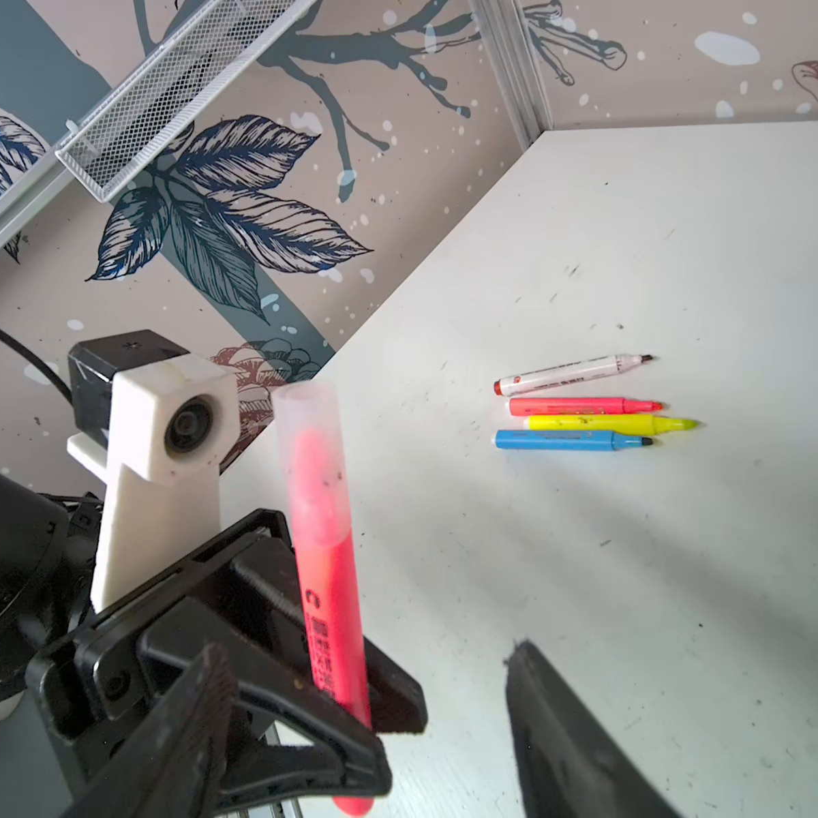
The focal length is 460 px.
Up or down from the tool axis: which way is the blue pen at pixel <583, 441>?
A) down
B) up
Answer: A)
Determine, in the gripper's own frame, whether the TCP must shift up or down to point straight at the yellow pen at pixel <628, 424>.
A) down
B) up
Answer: A)
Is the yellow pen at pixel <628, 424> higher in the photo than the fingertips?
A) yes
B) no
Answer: A)
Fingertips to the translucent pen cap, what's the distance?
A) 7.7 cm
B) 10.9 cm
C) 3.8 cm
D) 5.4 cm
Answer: C)
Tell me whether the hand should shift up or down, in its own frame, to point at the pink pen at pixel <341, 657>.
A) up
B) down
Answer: B)
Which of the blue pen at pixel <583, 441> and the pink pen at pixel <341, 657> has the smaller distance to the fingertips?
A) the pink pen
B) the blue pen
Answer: A)
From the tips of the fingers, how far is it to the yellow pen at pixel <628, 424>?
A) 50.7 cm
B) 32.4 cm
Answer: B)
